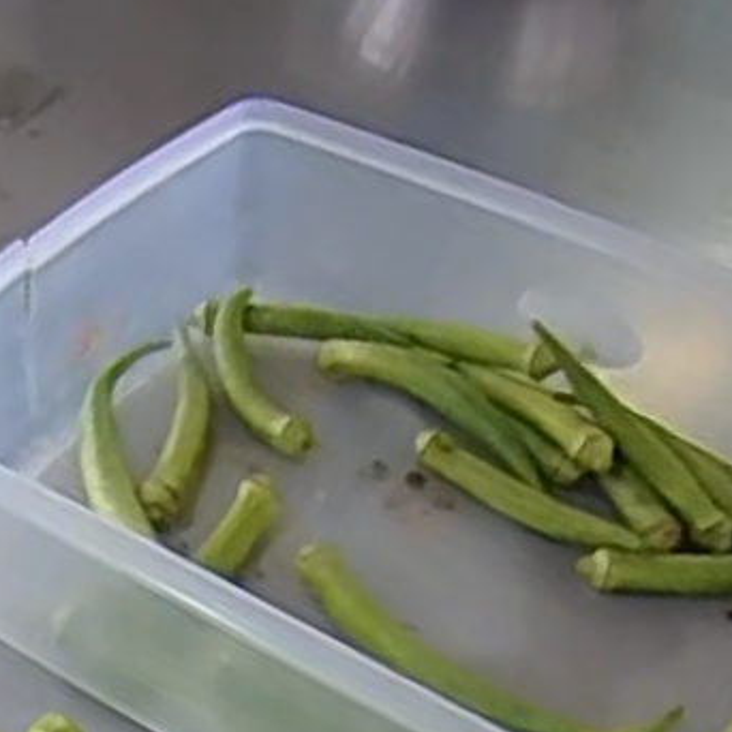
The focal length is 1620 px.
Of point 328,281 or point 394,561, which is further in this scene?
point 328,281

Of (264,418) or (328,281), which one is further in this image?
(328,281)

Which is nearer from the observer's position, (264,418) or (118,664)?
(118,664)

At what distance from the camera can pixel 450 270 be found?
0.77 meters

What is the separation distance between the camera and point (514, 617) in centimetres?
66.2

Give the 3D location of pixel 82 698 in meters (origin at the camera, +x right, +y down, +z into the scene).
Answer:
(-0.106, 0.124, 0.605)

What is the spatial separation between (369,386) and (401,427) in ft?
0.10

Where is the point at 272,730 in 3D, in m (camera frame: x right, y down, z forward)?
(-0.033, 0.127, 0.566)

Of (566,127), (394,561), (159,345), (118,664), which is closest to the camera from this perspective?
(118,664)

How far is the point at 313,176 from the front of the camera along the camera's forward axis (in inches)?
30.50

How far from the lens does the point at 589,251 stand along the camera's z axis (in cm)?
72.2

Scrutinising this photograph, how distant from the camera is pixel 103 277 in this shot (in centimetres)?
73.4

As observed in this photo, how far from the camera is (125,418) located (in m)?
0.72

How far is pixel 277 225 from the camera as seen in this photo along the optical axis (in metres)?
0.80

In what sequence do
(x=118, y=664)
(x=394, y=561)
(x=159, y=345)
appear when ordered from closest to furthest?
(x=118, y=664) → (x=394, y=561) → (x=159, y=345)

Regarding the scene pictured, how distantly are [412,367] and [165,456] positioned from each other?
0.405ft

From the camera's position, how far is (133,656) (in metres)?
0.58

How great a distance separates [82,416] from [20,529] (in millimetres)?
163

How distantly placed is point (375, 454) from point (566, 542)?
0.10 metres

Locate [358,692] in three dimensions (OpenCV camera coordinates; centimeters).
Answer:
(-0.3, 10.1, 50.5)

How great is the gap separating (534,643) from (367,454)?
0.417 feet

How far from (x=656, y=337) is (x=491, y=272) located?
8.2cm

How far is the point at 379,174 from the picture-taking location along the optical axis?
760 mm
